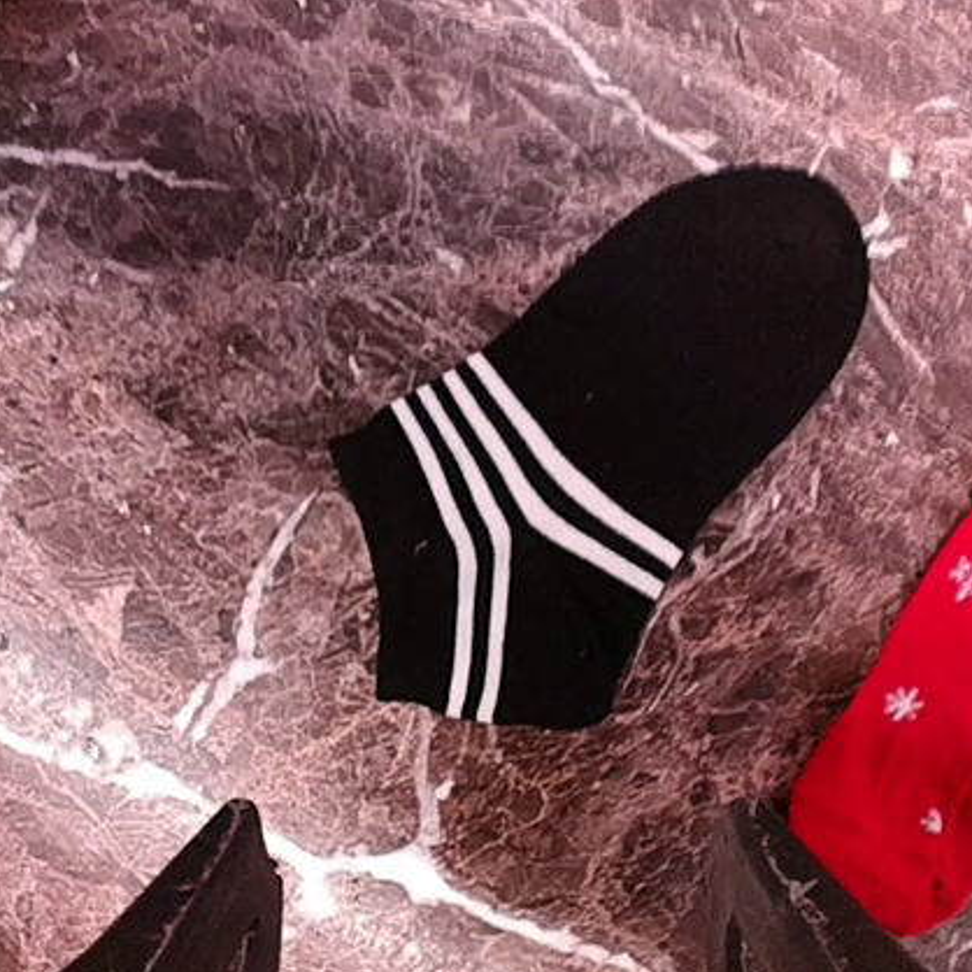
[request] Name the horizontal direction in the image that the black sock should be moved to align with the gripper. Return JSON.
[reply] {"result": "left"}
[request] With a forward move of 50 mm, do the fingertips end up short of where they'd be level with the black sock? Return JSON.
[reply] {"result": true}
